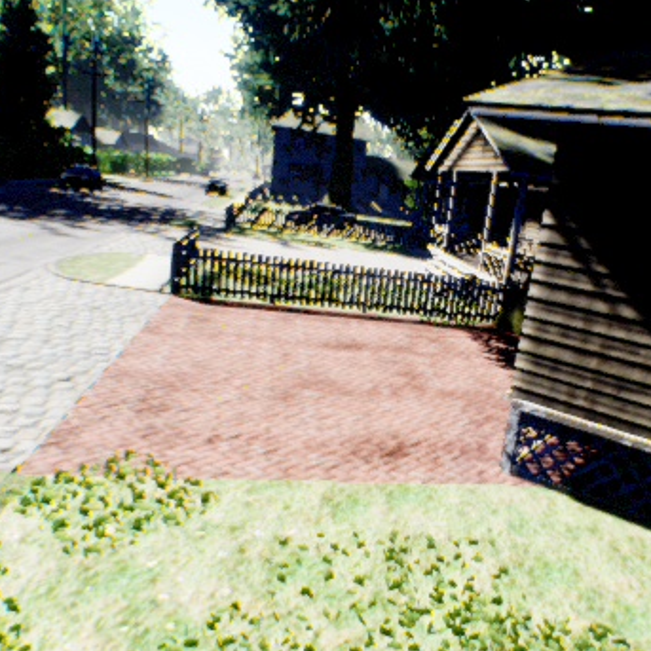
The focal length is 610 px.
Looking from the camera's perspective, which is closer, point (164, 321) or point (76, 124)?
point (164, 321)

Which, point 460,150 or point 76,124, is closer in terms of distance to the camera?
point 460,150

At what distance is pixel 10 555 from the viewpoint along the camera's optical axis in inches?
224

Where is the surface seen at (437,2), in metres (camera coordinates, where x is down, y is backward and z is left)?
(-8.65, -16.50, -3.13)

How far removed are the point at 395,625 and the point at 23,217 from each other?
1101 inches

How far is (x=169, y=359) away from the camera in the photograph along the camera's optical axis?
37.4ft

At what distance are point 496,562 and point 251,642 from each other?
8.50ft

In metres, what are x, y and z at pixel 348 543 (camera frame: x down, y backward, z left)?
(2.21, -6.06, -0.26)

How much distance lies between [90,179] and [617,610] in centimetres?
5027

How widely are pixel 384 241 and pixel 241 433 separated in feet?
106

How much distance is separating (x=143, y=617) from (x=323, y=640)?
1416 mm

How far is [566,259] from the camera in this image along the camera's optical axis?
702 centimetres

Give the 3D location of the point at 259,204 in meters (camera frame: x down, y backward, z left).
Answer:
(-11.76, -62.40, 5.91)

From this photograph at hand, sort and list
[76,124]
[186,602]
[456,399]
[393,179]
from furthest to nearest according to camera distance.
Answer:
[76,124] > [393,179] > [456,399] > [186,602]

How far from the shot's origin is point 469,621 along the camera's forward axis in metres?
5.00

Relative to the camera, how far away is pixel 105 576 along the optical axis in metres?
5.45

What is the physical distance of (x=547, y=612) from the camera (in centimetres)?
515

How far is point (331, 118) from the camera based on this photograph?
60.1m

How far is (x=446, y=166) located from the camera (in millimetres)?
26204

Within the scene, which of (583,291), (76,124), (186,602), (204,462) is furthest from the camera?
(76,124)

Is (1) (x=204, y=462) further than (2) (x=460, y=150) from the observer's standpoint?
No

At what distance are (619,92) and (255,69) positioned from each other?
174 feet

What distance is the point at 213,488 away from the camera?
7.00 m
